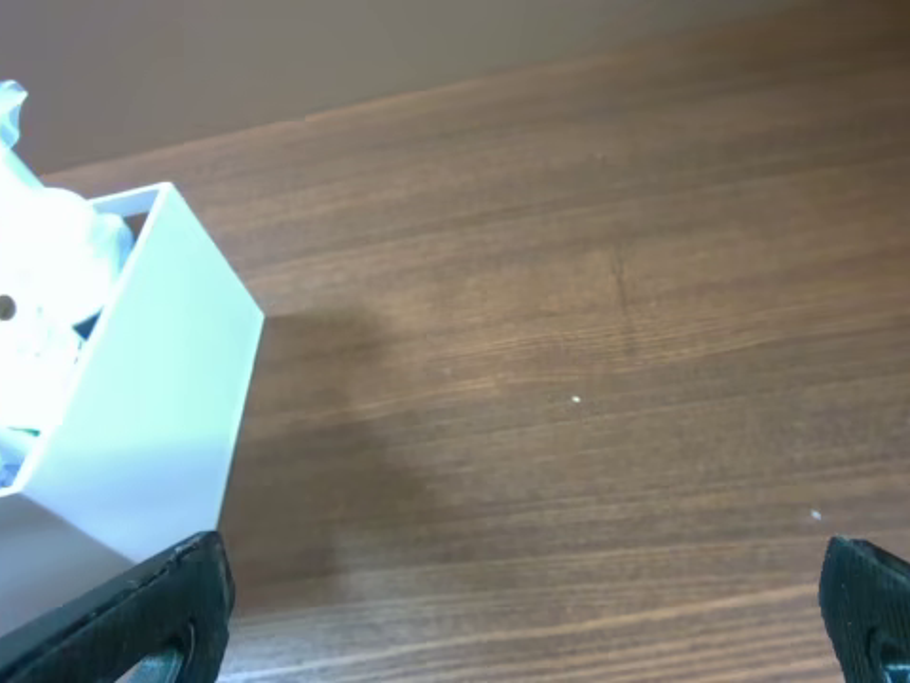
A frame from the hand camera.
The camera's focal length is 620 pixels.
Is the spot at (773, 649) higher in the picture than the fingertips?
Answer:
no
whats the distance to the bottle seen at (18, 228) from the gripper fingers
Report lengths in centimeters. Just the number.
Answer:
28.9
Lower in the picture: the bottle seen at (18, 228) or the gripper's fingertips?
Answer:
the gripper's fingertips
